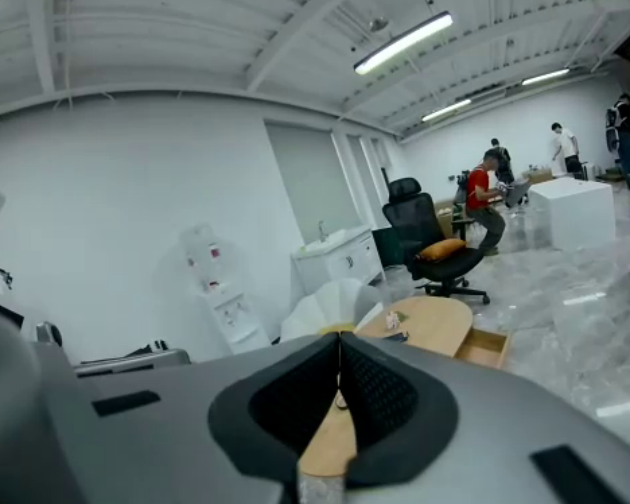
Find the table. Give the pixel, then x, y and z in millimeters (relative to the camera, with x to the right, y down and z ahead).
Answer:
(431, 322), at (519, 332, 816)

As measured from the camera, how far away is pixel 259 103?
2129 mm

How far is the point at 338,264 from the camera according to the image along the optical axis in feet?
6.655

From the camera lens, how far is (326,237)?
254.5 cm

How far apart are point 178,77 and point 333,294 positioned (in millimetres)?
2434

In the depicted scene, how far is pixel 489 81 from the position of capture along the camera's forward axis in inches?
90.60

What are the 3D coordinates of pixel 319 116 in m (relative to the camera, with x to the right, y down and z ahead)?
(0.027, -2.187, 2.907)

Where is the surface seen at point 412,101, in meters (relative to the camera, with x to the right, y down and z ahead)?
(2.003, -3.194, 3.352)

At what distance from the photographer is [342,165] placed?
3.344 metres

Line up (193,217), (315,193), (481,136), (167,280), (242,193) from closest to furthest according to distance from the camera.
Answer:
(167,280) → (193,217) → (242,193) → (315,193) → (481,136)

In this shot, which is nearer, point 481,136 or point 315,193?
point 315,193

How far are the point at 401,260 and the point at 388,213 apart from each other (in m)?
1.436

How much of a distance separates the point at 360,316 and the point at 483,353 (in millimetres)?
956

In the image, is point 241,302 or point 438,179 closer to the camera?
point 241,302

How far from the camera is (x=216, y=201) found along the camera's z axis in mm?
1741

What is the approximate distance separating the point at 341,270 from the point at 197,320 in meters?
1.366

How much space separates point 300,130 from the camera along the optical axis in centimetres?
273.9

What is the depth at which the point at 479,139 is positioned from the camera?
338.9 centimetres
